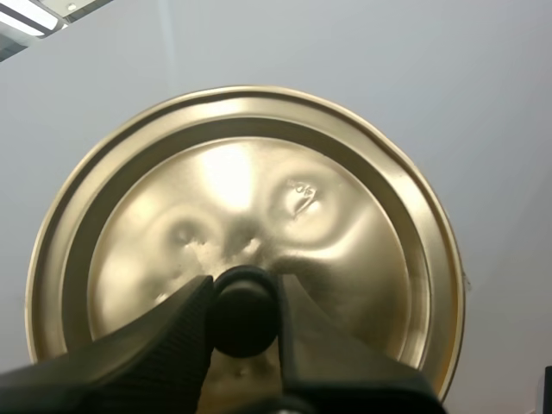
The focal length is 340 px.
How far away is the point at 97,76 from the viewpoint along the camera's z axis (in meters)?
0.397

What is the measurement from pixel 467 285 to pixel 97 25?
57.9 cm

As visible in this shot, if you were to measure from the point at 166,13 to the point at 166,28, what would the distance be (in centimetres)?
1.7

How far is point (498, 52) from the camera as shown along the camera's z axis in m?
0.400

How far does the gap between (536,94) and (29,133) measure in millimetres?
621

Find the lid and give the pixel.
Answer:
(258,207)

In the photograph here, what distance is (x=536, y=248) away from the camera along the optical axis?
46.6cm

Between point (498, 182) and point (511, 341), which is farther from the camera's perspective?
point (511, 341)

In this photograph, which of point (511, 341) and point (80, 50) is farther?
point (511, 341)

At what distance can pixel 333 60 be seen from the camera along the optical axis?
396 millimetres

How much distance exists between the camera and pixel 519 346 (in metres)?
0.512

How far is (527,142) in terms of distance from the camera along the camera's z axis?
0.422m

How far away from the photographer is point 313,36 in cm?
39.2

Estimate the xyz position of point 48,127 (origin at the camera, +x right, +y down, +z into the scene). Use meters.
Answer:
(-0.281, -0.091, 0.404)

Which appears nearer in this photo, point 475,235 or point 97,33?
point 97,33

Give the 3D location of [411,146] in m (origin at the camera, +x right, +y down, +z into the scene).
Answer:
(0.161, -0.069, 0.412)

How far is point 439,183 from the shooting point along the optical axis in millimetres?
428

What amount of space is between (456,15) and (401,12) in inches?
2.59
